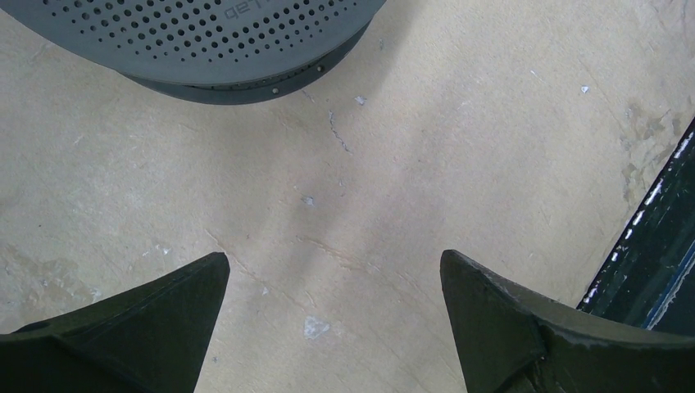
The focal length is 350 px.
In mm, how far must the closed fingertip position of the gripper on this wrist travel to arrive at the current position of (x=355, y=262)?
88

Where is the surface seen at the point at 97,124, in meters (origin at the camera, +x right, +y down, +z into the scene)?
(-0.142, -0.042, 0.194)

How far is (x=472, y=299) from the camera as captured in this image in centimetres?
11.3

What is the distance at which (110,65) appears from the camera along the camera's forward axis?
0.436ft

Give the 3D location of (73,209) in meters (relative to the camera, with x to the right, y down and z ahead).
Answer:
(-0.158, 0.005, 0.197)

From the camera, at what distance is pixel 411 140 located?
23.0cm

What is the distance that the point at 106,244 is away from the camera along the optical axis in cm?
20.3

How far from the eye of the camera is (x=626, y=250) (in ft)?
0.90

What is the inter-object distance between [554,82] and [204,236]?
25.6 cm

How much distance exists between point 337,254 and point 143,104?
0.14 metres

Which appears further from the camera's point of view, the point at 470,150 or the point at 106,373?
the point at 470,150

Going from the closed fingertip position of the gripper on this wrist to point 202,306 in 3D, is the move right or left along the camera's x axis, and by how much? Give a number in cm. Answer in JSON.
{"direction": "left", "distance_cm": 4.4}

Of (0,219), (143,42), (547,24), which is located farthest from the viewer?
(547,24)

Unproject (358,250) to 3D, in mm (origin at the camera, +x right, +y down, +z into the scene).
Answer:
(4, 33, 234)

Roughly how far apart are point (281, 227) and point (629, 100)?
269 millimetres

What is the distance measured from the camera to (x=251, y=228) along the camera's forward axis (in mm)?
218

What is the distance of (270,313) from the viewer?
0.23 m

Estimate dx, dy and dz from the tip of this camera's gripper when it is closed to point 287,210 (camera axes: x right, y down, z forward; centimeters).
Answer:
(-3.3, -1.8, 7.3)

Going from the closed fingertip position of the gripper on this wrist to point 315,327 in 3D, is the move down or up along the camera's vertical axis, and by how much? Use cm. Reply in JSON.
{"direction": "down", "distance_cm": 6.0}

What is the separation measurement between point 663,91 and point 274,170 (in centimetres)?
29.4

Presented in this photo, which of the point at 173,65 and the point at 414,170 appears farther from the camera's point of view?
the point at 414,170

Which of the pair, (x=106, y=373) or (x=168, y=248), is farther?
(x=168, y=248)

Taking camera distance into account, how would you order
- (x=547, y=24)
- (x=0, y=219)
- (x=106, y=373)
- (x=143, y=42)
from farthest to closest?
(x=547, y=24) → (x=0, y=219) → (x=143, y=42) → (x=106, y=373)

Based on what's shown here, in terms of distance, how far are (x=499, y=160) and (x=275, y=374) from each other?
0.21 meters

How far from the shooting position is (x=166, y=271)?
0.695ft

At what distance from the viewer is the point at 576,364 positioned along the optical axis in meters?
0.06

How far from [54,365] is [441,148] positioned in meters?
0.22
